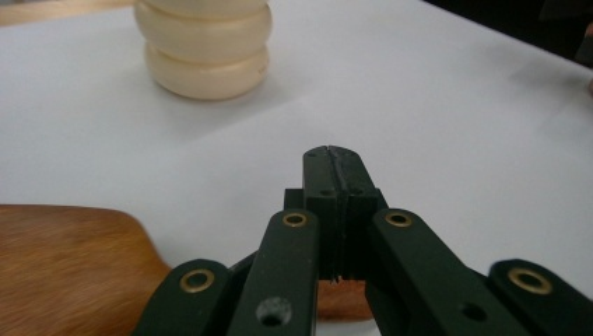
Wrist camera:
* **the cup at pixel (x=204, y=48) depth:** 21 centimeters
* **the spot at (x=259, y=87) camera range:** 28 centimeters
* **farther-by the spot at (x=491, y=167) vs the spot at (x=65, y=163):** 6 centimeters
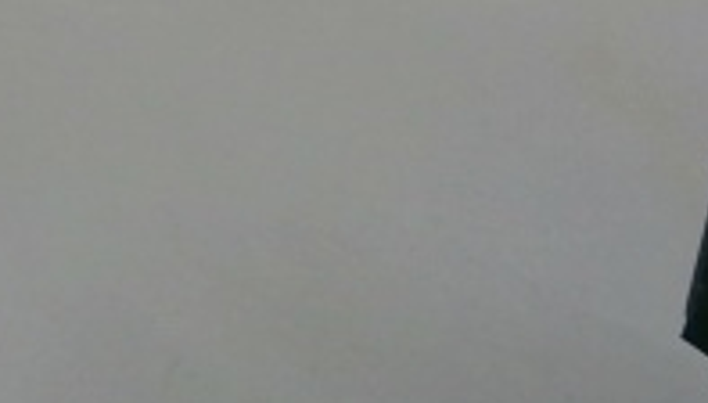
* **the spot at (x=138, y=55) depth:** 24 centimeters
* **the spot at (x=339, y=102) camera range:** 23 centimeters
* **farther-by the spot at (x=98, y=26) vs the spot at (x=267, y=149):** 4 centimeters
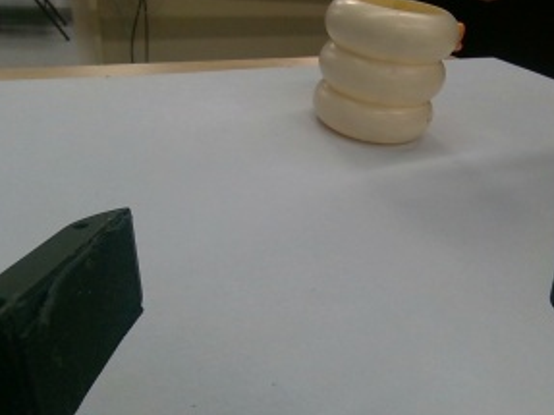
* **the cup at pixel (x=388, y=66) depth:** 31 centimeters
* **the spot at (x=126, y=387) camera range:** 15 centimeters
